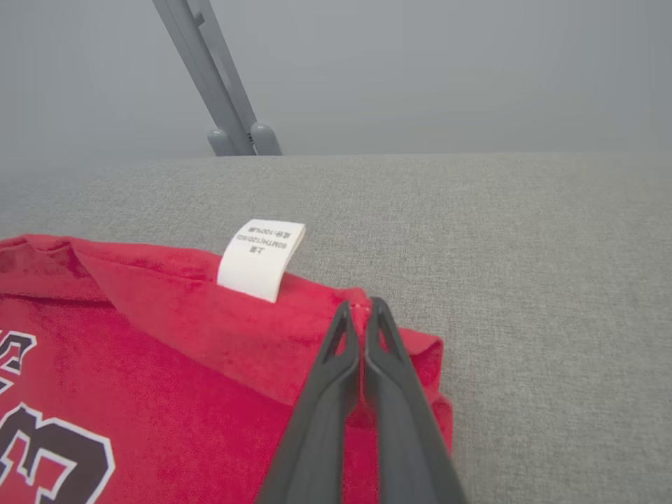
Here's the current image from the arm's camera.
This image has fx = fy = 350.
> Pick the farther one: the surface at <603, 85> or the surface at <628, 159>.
The surface at <603, 85>.
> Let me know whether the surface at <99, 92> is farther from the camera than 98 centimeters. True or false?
False.
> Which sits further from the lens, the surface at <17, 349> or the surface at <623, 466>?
The surface at <17, 349>.
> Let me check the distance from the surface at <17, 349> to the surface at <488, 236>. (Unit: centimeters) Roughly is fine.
27 centimeters.
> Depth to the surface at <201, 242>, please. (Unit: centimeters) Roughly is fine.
24 centimeters.
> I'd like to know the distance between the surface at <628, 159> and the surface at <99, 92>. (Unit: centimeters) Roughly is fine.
75 centimeters.
